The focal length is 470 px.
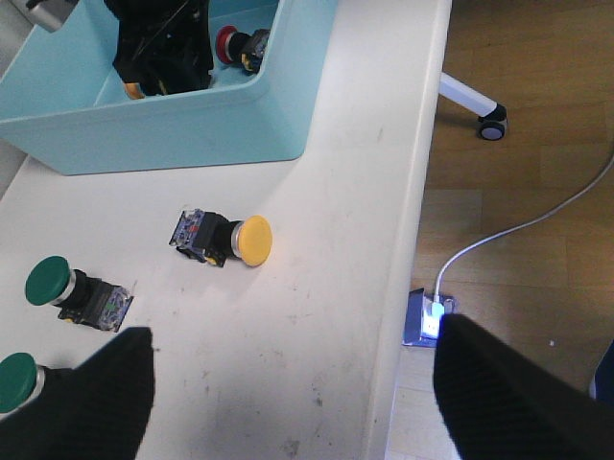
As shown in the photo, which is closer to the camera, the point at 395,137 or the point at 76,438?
the point at 76,438

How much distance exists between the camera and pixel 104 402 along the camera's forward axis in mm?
79

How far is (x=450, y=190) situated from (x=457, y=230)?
11.4cm

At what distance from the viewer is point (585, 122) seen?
1.141 m

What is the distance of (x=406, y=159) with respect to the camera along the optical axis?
36.6cm

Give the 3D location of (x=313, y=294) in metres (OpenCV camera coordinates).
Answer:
(0.004, 0.062, 0.338)

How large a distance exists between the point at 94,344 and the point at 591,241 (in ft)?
3.251

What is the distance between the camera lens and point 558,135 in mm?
1151

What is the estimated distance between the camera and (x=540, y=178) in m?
1.115

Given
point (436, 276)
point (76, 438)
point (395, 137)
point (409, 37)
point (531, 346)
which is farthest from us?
point (436, 276)

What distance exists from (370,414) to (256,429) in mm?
74

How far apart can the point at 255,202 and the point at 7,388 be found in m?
0.212

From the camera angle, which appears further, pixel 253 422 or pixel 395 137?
pixel 395 137

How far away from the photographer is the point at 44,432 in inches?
2.61

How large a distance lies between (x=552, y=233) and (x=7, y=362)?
3.416ft

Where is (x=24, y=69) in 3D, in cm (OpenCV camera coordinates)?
(-28.4, -14.0, 47.6)

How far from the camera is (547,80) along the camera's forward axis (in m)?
1.240

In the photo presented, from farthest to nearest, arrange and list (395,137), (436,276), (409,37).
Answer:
(436,276)
(409,37)
(395,137)

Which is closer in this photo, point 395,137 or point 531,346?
point 395,137

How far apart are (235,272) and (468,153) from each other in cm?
99.4

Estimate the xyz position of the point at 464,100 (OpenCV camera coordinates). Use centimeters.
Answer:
(37.2, -25.8, 111.8)

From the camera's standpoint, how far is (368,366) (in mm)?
299

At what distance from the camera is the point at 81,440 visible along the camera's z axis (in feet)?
0.236
